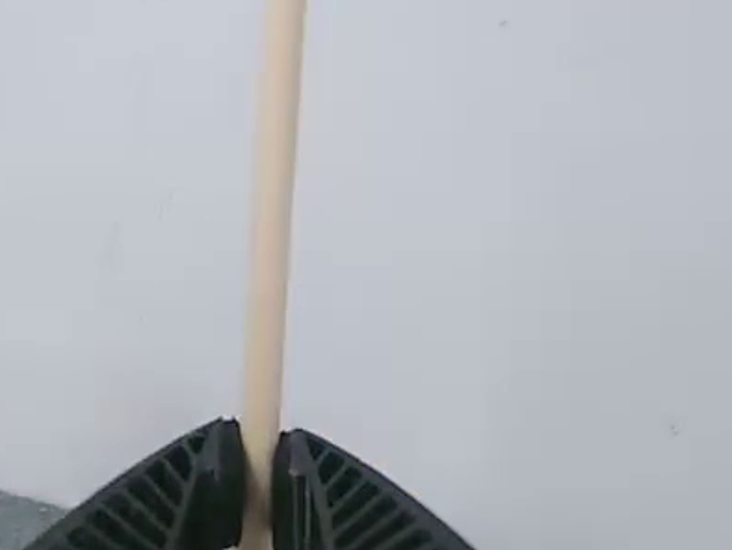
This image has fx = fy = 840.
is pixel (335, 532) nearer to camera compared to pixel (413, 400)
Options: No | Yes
Yes
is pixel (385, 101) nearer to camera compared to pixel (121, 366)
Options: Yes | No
Yes
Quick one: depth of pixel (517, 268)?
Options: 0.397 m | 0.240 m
0.397 m
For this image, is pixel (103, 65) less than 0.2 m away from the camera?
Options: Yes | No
No
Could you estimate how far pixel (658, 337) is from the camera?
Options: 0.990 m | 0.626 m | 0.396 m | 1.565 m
0.396 m
